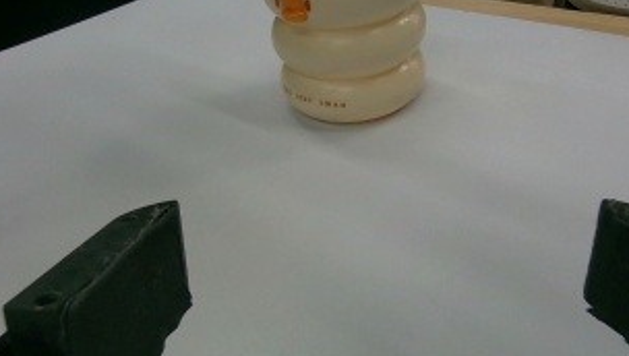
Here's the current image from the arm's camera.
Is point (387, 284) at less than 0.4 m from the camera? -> yes
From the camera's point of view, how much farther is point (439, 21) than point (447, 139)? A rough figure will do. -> 0.15 m.
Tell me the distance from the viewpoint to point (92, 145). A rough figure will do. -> Looks like 0.33 m.
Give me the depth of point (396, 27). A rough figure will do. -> Estimated at 0.27 m.
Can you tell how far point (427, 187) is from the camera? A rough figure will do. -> That's 0.25 m.
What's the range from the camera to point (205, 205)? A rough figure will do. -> It's roughly 0.26 m from the lens.
